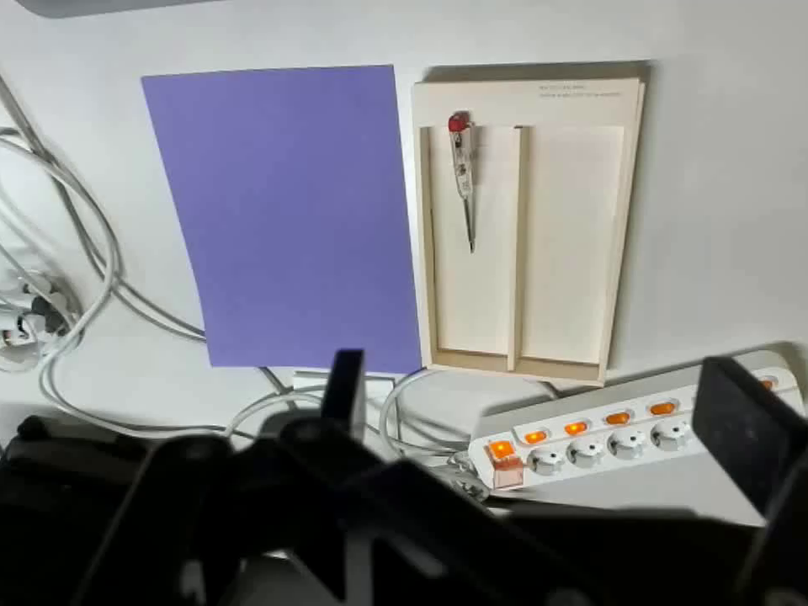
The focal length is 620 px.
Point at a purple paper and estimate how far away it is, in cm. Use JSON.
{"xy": [278, 137], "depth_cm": 59.6}
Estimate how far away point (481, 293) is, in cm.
63.0
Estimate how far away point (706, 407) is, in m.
0.157
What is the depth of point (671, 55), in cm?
49.3
